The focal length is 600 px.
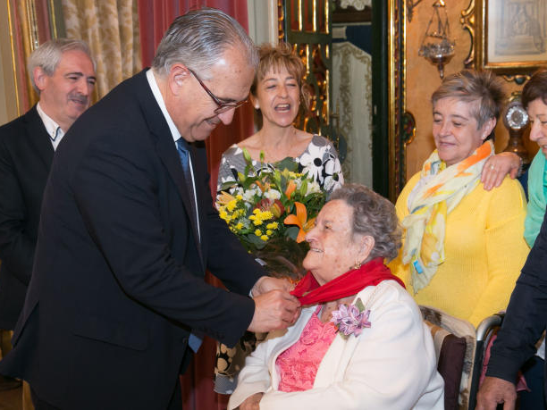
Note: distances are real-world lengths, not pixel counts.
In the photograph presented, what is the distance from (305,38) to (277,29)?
0.29 meters

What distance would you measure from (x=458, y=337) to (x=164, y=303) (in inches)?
37.5

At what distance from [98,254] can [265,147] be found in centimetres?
166

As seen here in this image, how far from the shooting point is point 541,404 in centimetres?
233

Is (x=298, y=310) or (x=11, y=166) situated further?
(x=11, y=166)

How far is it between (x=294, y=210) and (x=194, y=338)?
71 cm

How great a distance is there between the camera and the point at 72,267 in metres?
1.73

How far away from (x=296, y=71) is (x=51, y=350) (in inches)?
77.4

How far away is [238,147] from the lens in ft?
10.6

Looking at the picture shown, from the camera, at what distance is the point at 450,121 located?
2.56 m

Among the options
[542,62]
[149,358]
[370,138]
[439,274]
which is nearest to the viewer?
[149,358]

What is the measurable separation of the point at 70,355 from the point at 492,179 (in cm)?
167

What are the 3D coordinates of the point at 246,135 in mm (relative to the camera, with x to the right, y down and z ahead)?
(-174, -445, 3845)

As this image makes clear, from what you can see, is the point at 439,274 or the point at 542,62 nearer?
the point at 439,274

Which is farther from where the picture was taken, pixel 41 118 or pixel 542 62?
pixel 542 62

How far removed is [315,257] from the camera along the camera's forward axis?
2.07 meters

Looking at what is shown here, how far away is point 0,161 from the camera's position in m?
2.55

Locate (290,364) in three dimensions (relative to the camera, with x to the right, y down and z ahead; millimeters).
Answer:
(59, 538, 2021)

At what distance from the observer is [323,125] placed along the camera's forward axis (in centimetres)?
442

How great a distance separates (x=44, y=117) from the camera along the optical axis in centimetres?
273

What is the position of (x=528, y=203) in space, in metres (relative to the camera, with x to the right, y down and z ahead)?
(1.00, -0.01, 2.36)

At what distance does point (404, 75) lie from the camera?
569 cm

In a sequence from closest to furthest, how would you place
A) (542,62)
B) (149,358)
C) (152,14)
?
(149,358), (152,14), (542,62)
